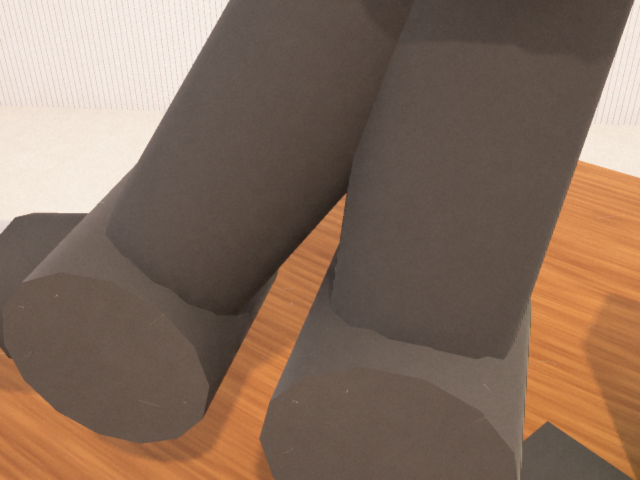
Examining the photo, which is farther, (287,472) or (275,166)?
(287,472)

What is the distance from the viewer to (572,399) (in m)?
0.542

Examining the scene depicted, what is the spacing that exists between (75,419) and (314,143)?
8.05 inches

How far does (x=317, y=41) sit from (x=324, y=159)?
0.154 feet

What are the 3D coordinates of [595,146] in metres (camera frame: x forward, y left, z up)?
(2.573, -0.926, 0.314)

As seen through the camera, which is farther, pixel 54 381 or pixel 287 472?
pixel 54 381

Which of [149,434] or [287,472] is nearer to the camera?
[287,472]

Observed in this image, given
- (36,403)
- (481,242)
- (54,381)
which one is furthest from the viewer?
(36,403)

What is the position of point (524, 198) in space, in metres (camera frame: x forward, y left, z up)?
(0.243, -0.065, 0.013)

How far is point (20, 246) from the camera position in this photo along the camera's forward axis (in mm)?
369

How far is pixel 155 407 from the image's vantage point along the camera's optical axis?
35.3 cm

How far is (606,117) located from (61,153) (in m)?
1.880

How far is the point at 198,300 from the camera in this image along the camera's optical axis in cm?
33.0

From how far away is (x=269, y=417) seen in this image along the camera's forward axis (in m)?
0.299

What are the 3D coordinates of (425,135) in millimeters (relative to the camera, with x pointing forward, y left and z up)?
(234, -32, 32)

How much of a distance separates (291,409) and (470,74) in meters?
0.145

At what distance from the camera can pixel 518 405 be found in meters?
0.294

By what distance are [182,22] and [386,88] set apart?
8.310ft

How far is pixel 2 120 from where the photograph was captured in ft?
9.051

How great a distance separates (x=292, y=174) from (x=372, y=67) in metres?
0.053

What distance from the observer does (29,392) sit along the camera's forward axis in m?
0.550

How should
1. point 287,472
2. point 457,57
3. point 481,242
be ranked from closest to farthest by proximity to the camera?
point 457,57 < point 481,242 < point 287,472

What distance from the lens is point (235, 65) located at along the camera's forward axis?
256mm
